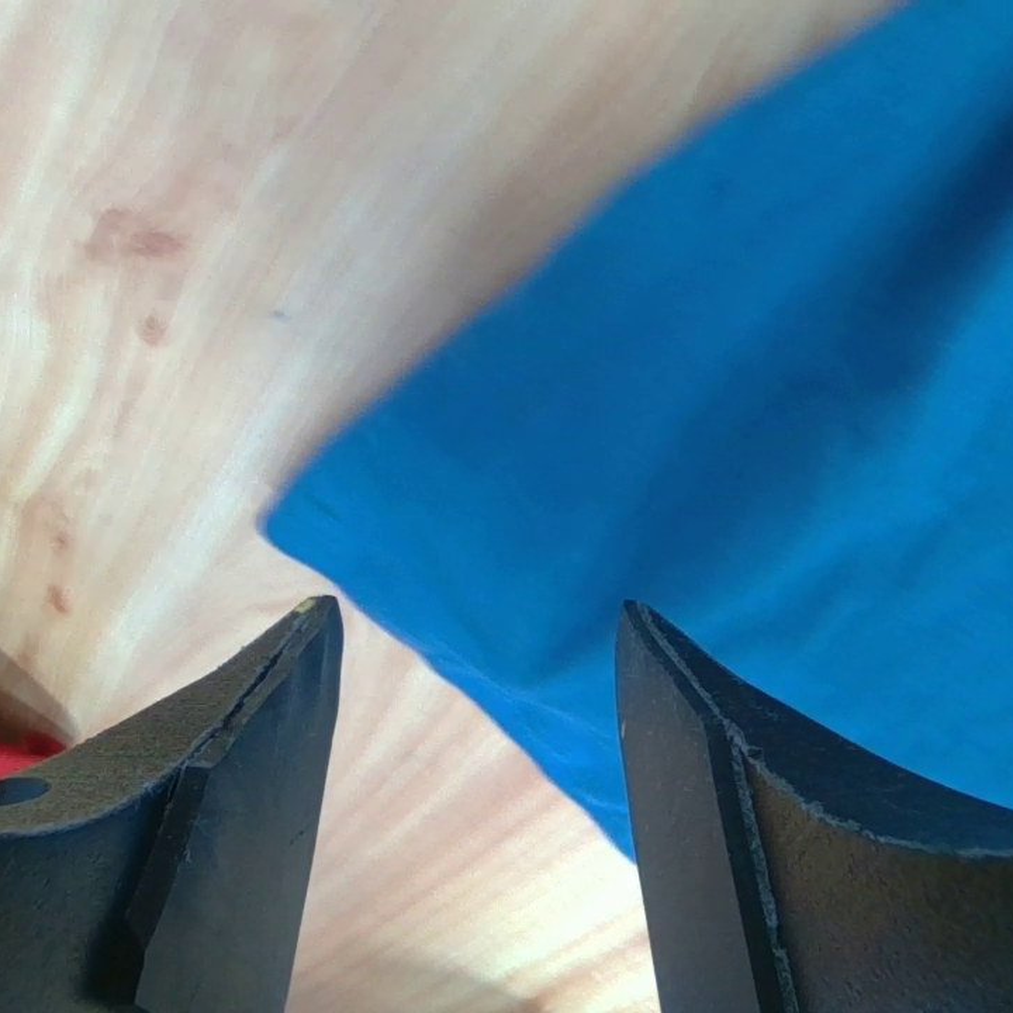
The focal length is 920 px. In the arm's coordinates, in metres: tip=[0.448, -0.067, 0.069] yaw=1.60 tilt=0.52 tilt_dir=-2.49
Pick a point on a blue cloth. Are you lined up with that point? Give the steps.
Blue cloth: pixel (910, 403)
Where the gripper would land: (555, 508)
Offset right in the picture ≈ 0.062 m
Offset up in the picture ≈ 0.033 m
Picture right, in the arm's axes = (cos(yaw), sin(yaw)) = (cos(1.60), sin(1.60)) = (-0.029, 1.000)
Picture up, in the arm's axes = (-sin(yaw), cos(yaw)) = (-1.000, -0.029)
Move = offset right × picture right + offset up × picture up = 0.062 × (-0.029, 1.000) + 0.033 × (-1.000, -0.029) = (-0.035, 0.061) m
Target = tip + move = (0.448, -0.067) + (-0.035, 0.061) = (0.413, -0.006) m
Length of the move = √((-0.035)² + 0.061²) = 0.070 m
Lined up (within 0.02 m)? 0.070 ≥ 0.02, so no
